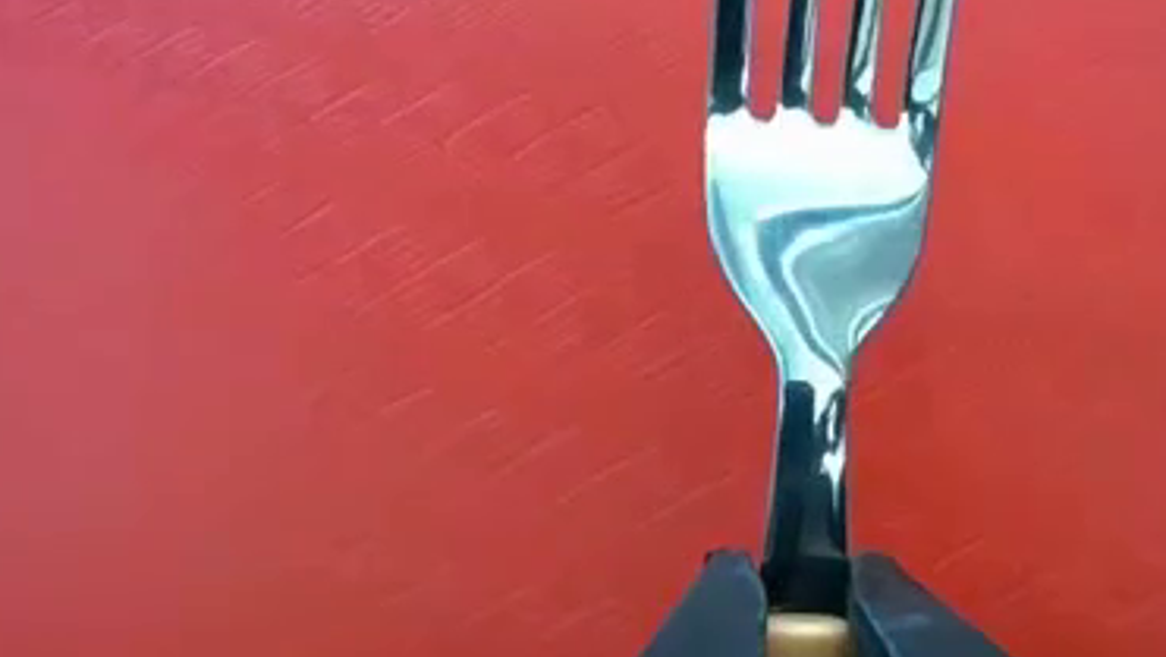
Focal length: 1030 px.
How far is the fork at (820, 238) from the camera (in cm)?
11.6
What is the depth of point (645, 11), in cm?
17.0
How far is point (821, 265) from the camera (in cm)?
11.2
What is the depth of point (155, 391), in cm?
17.1
